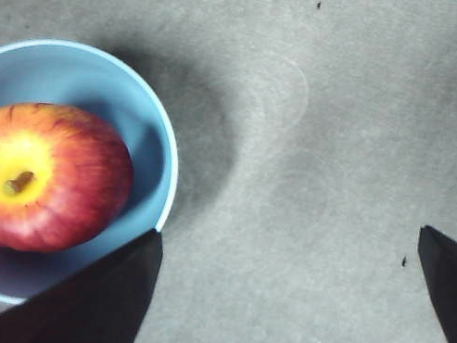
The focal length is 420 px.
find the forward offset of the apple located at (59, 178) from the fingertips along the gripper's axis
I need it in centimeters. 5.8 centimeters
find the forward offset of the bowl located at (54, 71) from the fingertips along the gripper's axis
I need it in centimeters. 11.1 centimeters
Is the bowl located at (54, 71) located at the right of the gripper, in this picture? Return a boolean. false
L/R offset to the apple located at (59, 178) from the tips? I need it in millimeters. 100 millimeters left
